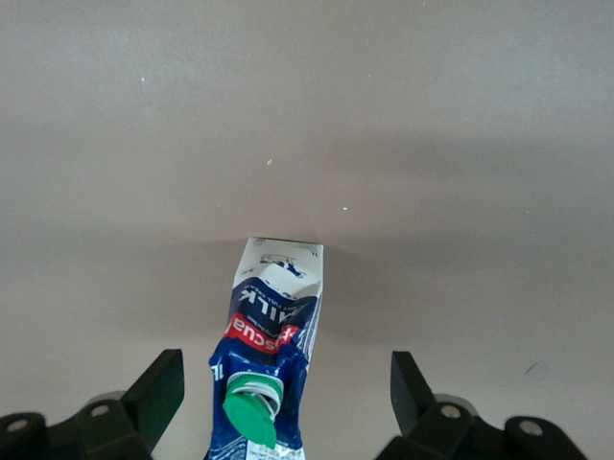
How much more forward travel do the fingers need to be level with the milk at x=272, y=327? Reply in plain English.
74 mm ahead.
